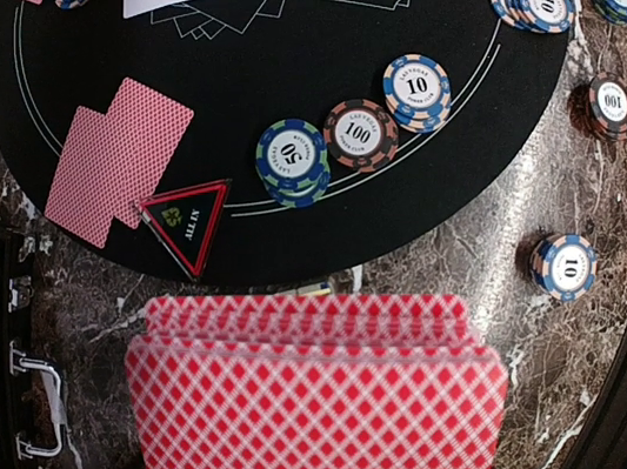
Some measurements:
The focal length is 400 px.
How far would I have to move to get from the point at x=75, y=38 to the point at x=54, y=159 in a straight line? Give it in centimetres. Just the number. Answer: 9.5
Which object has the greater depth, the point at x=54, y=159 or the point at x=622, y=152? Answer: point at x=54, y=159
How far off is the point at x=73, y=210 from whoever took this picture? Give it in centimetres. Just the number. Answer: 25.5
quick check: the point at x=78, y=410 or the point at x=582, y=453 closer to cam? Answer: point at x=582, y=453
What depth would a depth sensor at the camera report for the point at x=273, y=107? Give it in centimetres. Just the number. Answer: 23.6
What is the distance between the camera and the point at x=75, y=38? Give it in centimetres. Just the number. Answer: 24.5
